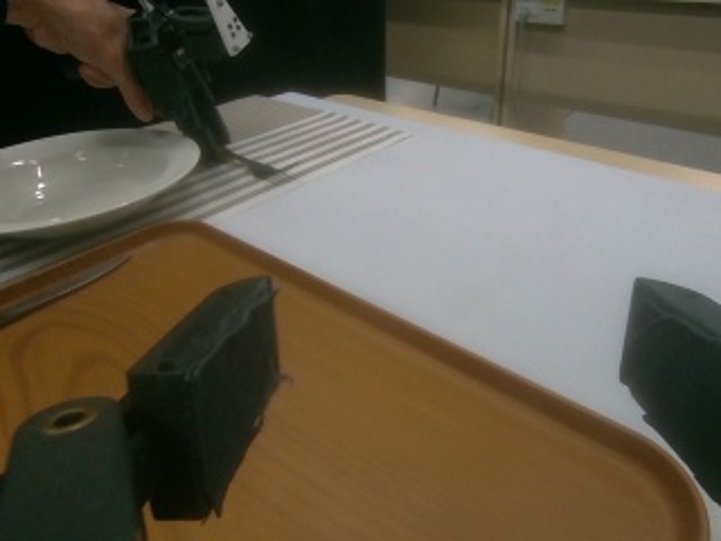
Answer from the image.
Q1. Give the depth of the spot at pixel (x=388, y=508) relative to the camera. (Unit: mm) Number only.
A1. 193

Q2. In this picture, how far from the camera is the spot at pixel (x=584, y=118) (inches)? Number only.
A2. 59.5

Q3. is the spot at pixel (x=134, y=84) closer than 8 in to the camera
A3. no

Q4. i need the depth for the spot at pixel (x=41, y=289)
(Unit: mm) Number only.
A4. 337

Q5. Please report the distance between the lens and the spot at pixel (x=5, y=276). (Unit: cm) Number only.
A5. 36.1

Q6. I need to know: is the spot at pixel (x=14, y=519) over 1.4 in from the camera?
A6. yes

